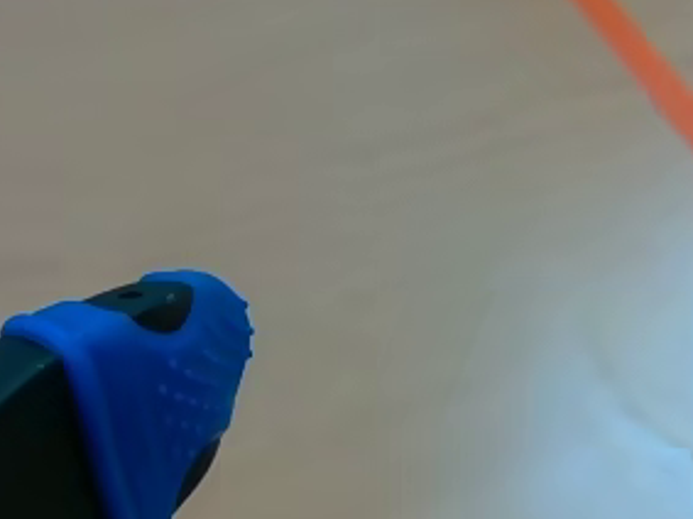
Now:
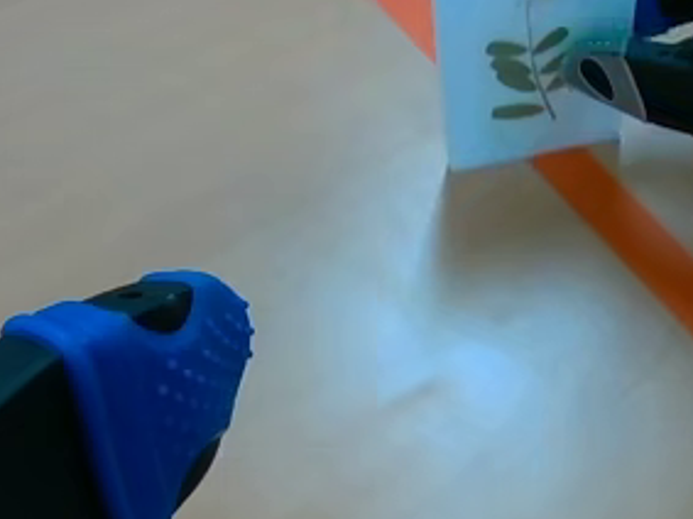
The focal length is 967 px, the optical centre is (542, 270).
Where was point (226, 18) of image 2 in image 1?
[610, 212]
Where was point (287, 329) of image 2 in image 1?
[652, 514]
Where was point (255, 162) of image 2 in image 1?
[630, 351]
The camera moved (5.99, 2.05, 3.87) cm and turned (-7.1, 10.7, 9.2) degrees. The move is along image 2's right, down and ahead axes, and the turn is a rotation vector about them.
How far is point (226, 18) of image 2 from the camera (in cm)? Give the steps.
Match in image 1: (610, 212)
Lens distortion: small
Corrected for the turn = (610, 212) rotated by (7.1, -10.7, -9.2) degrees = (409, 94)
Parallax in x = 409 - 226 = 183 px
Pixels from centre = 409 - 542 = -133 px
Depth = (focal length × move right - pixels from centre × move ahead) / parallax = (967 × 5.99 - (-133) × 3.87) / 183 = (5792.33 - (-514.71)) / 183 = 6307.04 / 183 = 34.5 cm
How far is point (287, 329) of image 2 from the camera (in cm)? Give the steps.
Match in image 1: (652, 514)
Lens distortion: small
Corrected for the turn = (652, 514) rotated by (7.1, -10.7, -9.2) degrees = (498, 383)
Parallax in x = 498 - 287 = 211 px
Pixels from centre = 498 - 542 = -44 px
Depth = (focal length × move right - pixels from centre × move ahead) / parallax = (967 × 5.99 - (-44) × 3.87) / 211 = (5792.33 - (-170.28)) / 211 = 5962.61 / 211 = 28.3 cm
